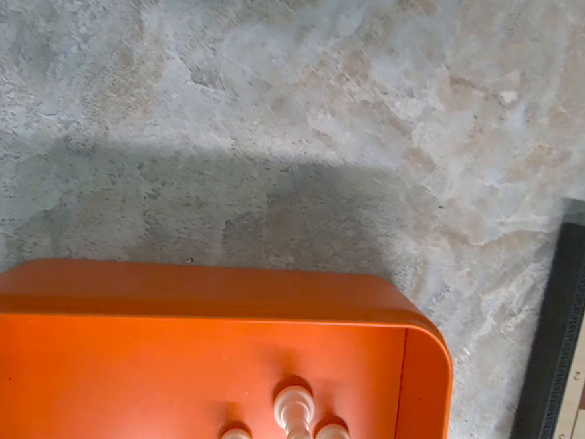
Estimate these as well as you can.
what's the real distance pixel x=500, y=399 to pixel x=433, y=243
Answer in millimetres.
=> Roughly 88 millimetres in a straight line.
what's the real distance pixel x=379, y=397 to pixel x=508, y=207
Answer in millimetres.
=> Roughly 108 millimetres in a straight line.
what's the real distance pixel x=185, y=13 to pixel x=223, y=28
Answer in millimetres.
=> Roughly 16 millimetres in a straight line.
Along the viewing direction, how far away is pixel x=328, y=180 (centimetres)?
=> Approximately 21 centimetres.
